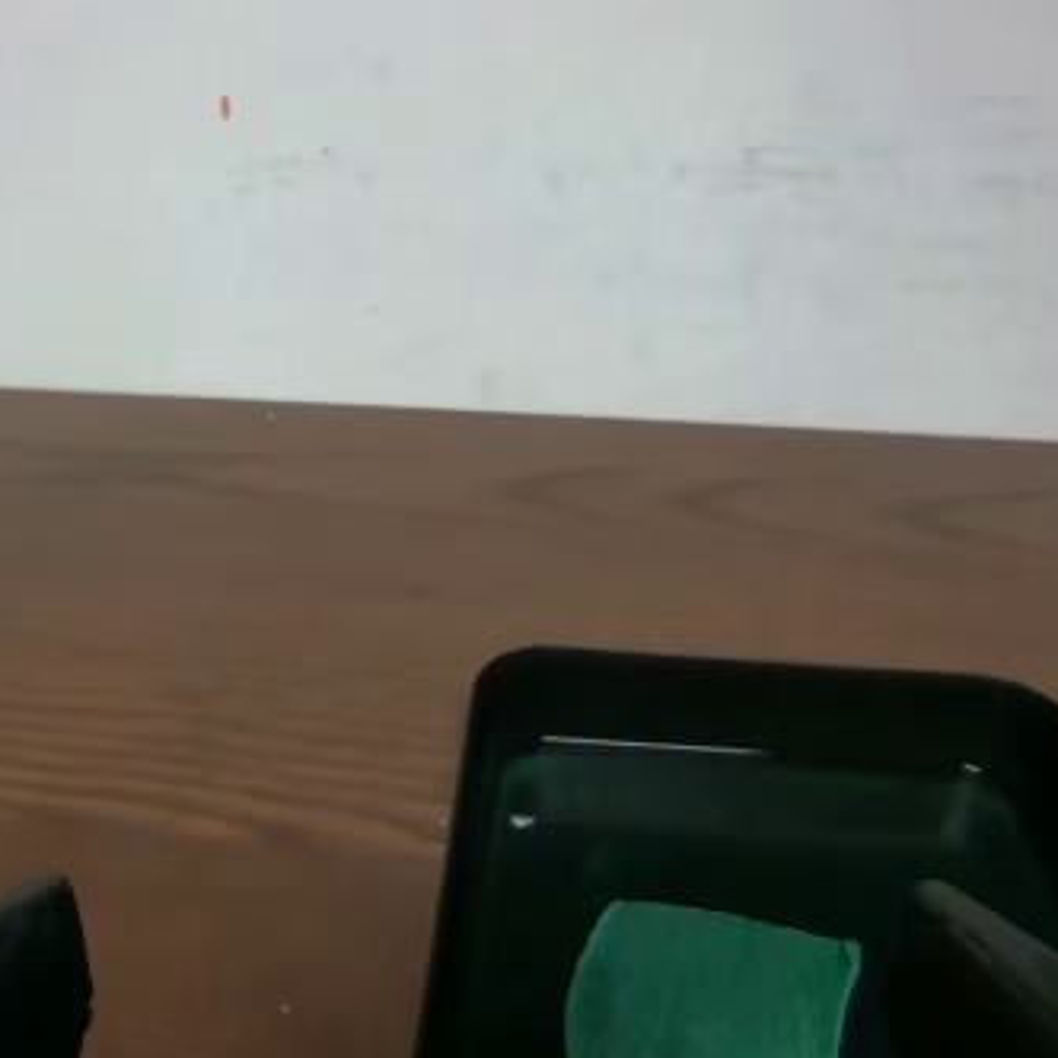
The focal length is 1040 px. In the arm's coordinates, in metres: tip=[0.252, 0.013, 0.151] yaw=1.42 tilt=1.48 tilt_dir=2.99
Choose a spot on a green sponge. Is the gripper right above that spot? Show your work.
Green sponge: at (712, 992)
Spot straight below the gripper: below the image
Offset right in the image ≈ 0.057 m
Offset up in the image ≈ 0.093 m
Image right, in the arm's axes = (cos(yaw), sin(yaw)) = (cos(1.42), sin(1.42)) = (0.150, 0.989)
Image up, in the arm's axes = (-sin(yaw), cos(yaw)) = (-0.989, 0.150)
Move = offset right × image right + offset up × image up = 0.057 × (0.150, 0.989) + 0.093 × (-0.989, 0.150) = (-0.083, 0.070) m
New position = tip + move = (0.252, 0.013) + (-0.083, 0.070) = (0.169, 0.083) m
Length of the move = √((-0.083)² + 0.070²) = 0.109 m
Lined up (within 0.02 m)? 0.109 ≥ 0.02, so no
